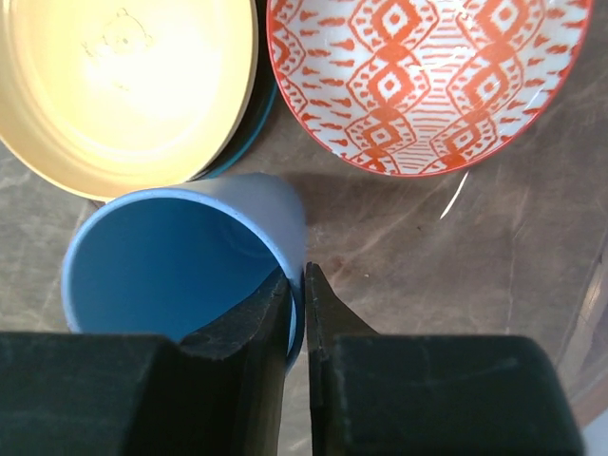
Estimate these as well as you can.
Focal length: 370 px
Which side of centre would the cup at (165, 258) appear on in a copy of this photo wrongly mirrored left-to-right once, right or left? right
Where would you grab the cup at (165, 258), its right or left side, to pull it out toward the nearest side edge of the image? left
